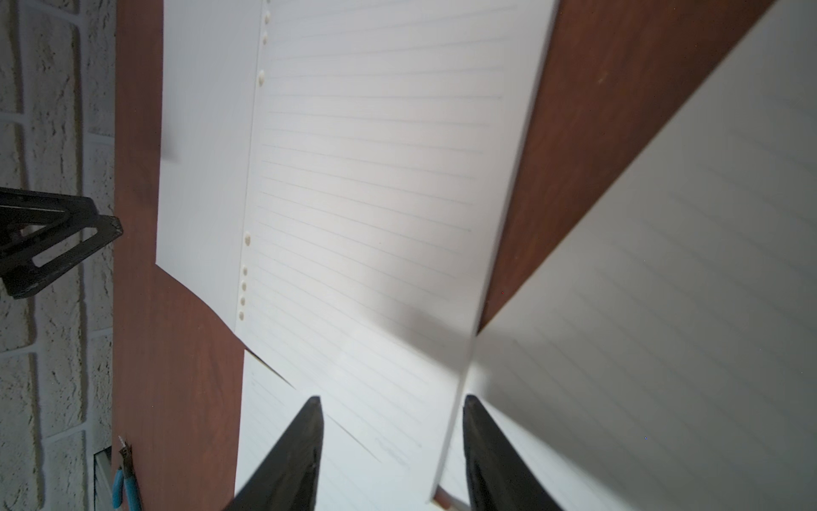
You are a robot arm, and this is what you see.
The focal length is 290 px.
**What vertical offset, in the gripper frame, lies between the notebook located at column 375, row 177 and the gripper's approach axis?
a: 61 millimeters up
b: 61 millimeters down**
a

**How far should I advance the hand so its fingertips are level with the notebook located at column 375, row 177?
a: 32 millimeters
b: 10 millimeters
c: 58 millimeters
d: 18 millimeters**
c

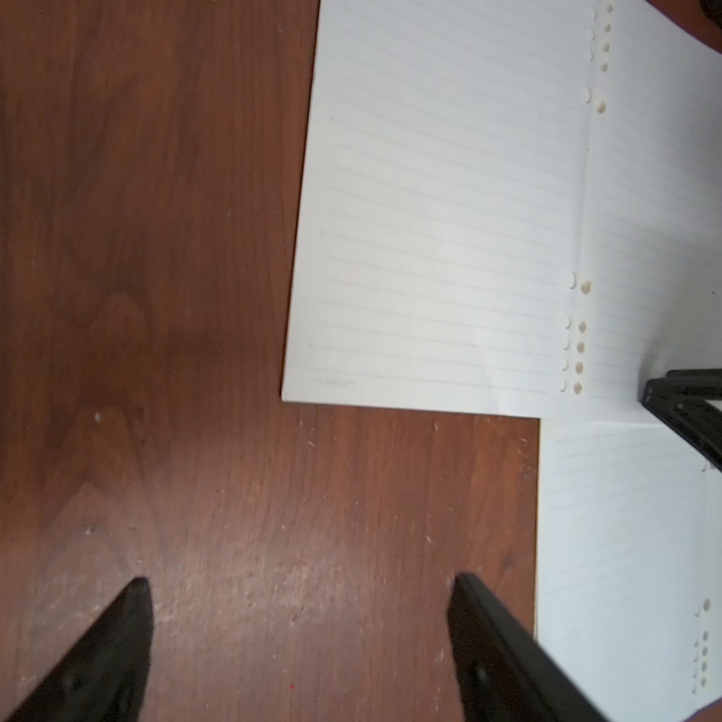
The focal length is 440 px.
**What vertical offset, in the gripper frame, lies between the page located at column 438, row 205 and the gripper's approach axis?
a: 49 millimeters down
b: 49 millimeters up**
b

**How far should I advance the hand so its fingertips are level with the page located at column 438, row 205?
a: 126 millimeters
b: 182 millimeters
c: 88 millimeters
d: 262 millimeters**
a

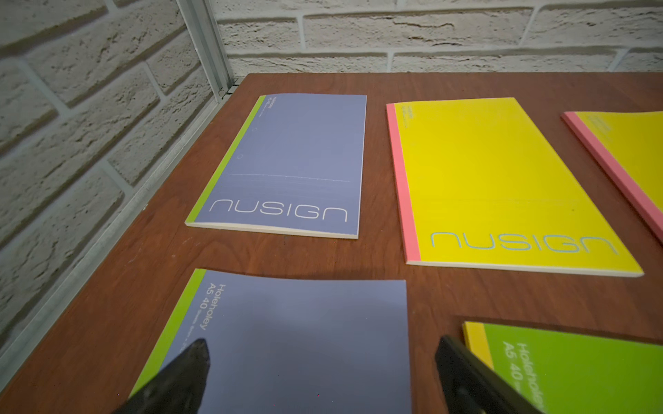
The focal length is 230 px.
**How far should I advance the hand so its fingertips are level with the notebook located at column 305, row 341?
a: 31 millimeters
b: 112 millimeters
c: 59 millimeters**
a

